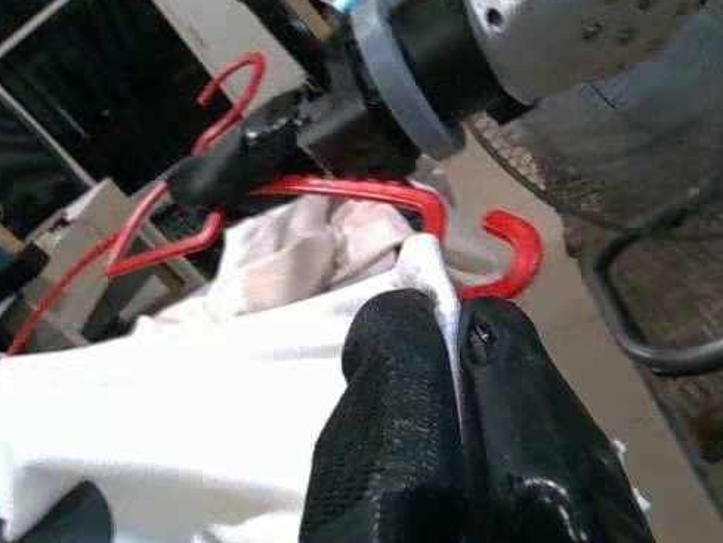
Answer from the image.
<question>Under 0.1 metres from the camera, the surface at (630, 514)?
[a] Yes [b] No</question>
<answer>a</answer>
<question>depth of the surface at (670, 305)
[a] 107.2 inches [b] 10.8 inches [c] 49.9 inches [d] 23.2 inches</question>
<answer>d</answer>
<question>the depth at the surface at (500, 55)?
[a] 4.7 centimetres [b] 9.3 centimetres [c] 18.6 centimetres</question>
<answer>c</answer>
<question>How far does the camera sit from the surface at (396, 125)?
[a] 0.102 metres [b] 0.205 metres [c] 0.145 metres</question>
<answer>b</answer>
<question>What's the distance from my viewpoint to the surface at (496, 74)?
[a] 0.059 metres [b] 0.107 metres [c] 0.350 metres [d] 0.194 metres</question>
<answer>d</answer>
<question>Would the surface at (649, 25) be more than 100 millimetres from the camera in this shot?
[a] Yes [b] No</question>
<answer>a</answer>
